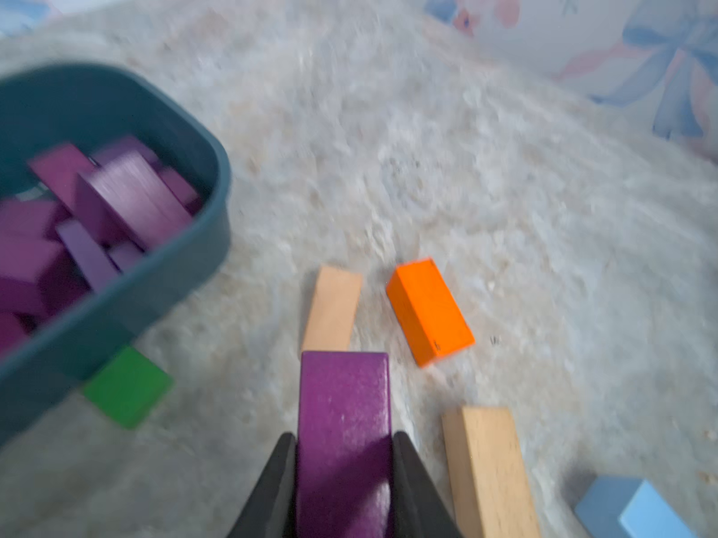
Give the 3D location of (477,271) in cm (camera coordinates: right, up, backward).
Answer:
(9.3, -0.2, -24.5)

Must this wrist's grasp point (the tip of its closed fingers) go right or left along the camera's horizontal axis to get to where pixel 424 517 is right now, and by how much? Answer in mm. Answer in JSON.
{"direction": "right", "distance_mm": 18}

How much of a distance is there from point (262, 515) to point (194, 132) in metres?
0.188

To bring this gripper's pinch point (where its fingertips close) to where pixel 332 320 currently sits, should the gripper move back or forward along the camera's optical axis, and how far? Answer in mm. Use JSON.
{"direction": "forward", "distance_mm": 98}

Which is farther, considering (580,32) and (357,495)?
(580,32)

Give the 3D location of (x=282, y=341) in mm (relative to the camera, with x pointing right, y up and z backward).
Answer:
(-50, -44, -192)

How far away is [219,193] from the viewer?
15.7 centimetres

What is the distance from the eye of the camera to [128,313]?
146 millimetres

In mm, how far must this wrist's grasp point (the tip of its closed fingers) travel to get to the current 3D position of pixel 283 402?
93

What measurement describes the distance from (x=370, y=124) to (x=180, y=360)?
0.846 ft

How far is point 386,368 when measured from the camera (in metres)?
0.091

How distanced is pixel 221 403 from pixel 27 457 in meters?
0.093

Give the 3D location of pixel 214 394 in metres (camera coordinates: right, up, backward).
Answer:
(-0.085, -0.068, -0.171)

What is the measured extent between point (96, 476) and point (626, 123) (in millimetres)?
579

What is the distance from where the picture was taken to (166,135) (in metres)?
0.197

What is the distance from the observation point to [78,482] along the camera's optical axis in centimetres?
14.2

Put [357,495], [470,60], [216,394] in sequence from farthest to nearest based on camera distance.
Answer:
[470,60] > [216,394] > [357,495]

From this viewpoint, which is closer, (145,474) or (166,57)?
(145,474)

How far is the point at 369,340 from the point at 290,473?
129 millimetres

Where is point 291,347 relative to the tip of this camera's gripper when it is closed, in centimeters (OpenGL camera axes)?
(-3.9, 0.4, -9.7)

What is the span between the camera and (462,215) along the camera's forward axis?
27.0cm

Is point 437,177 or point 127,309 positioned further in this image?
point 437,177

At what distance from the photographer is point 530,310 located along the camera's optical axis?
0.236m

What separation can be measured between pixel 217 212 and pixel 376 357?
0.373 feet

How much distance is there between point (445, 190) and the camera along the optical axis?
281mm

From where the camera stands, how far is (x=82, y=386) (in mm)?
156

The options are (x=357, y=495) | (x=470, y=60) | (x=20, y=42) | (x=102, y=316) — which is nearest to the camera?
(x=357, y=495)
